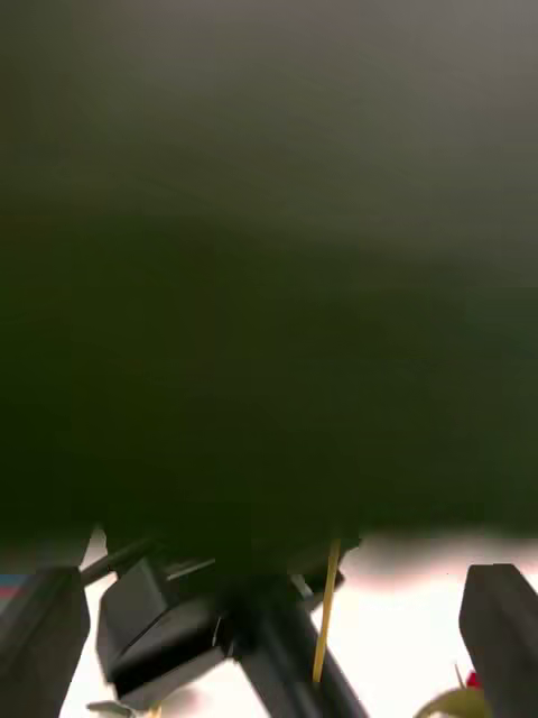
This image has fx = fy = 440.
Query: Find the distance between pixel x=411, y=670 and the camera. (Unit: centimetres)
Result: 37.3 centimetres.
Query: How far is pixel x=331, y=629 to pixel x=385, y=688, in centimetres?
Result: Around 6.6 centimetres, point to point.
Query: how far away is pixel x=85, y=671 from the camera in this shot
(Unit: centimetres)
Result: It's 44.6 centimetres away.
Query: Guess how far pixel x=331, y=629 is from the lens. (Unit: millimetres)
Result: Around 419 millimetres.
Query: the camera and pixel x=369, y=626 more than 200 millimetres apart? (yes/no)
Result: Yes.
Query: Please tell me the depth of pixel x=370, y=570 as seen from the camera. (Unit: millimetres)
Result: Roughly 458 millimetres from the viewpoint.
